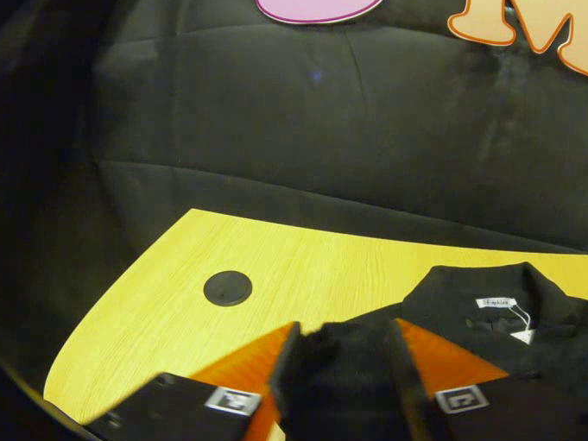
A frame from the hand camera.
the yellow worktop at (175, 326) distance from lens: 211 mm
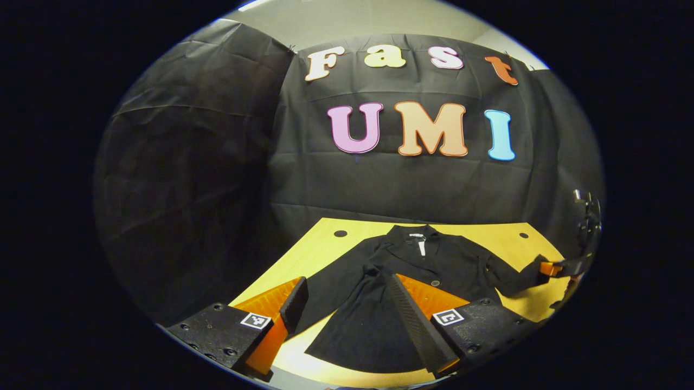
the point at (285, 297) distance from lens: 94 mm
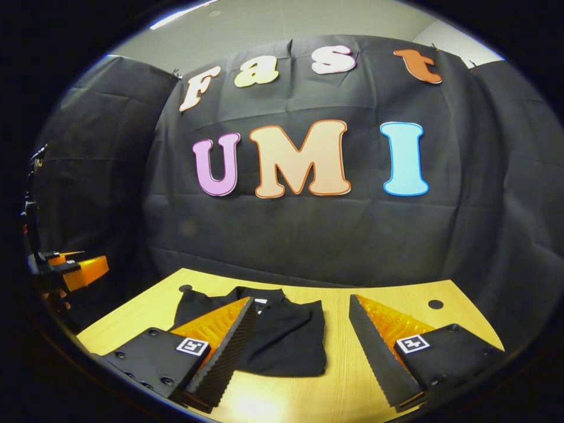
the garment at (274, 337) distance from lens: 324 mm
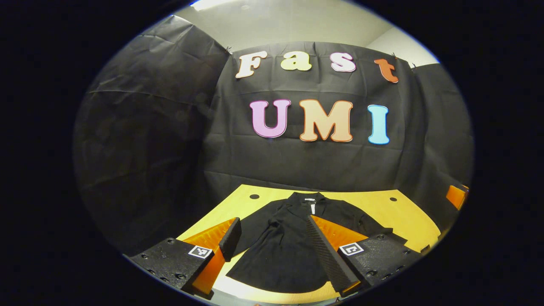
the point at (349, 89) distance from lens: 670 mm
